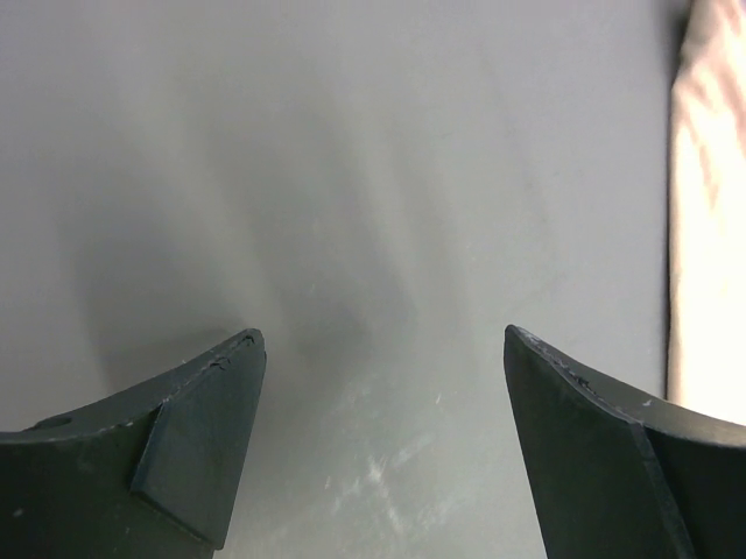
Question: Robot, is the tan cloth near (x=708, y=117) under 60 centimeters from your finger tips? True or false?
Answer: true

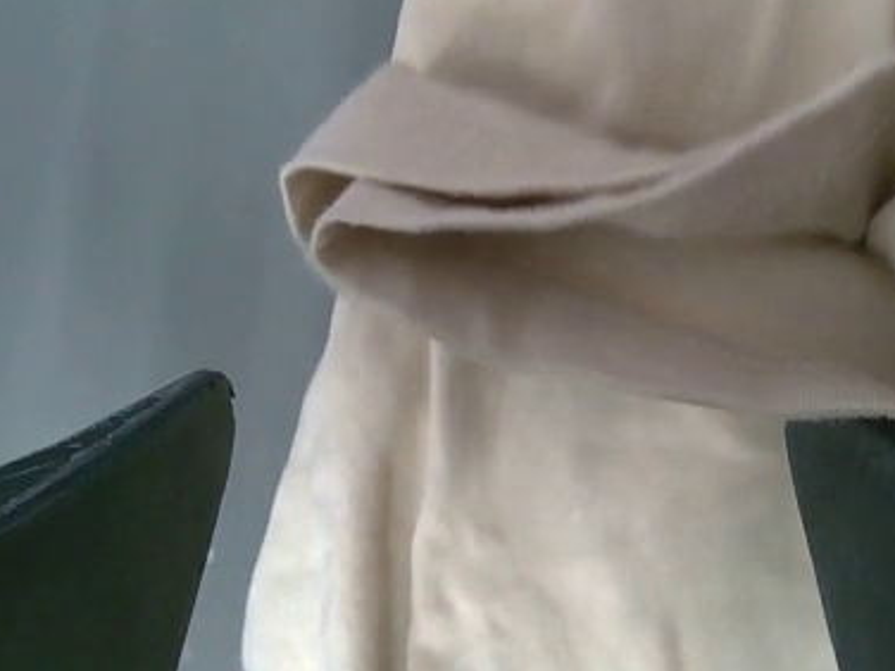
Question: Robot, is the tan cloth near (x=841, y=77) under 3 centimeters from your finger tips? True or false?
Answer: false

